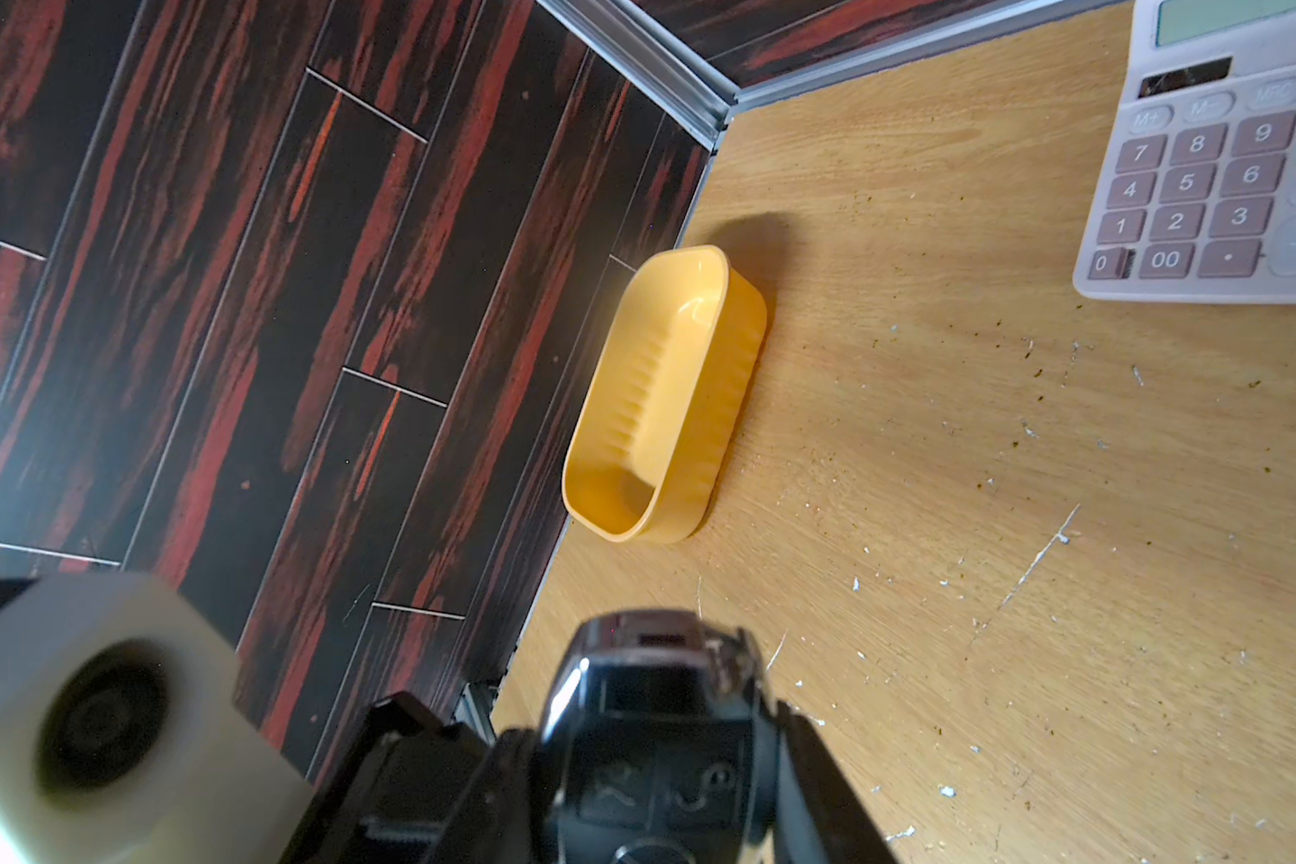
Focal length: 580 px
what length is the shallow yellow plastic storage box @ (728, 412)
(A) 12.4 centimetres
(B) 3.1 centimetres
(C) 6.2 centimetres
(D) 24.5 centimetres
D
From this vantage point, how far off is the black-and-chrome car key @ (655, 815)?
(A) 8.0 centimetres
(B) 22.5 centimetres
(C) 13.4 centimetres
A
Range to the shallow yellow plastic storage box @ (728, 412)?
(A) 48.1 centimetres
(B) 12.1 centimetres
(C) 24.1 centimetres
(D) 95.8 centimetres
A
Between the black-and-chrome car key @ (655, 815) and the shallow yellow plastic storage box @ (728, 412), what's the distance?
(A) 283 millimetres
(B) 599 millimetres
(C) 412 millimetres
C
